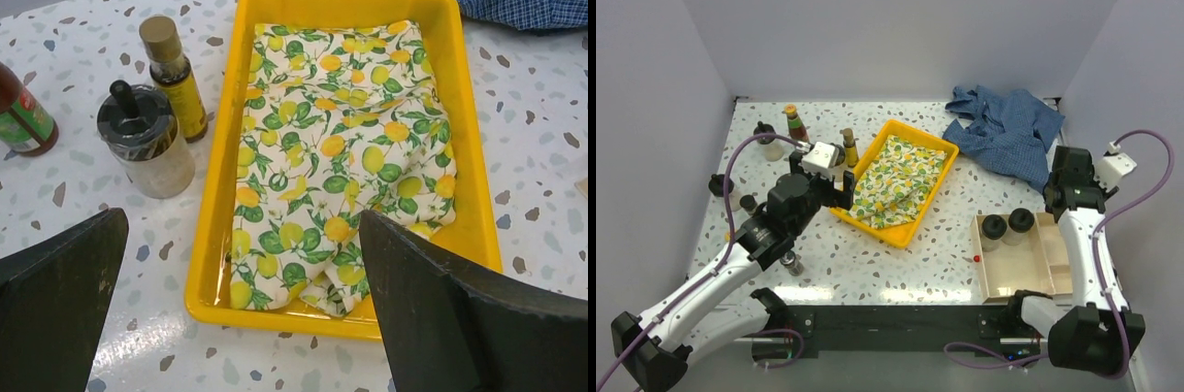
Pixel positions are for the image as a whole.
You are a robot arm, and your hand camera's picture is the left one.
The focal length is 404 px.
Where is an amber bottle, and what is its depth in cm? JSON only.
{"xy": [173, 78], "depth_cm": 34.6}
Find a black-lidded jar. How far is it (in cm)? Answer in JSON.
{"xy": [145, 139], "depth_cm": 31.7}
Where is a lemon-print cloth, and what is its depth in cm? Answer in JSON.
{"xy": [340, 150], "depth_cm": 36.8}
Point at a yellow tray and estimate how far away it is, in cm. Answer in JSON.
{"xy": [340, 0], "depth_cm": 46.9}
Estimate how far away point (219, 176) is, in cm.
35.2
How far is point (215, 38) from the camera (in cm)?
50.7
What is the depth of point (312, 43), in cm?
46.5
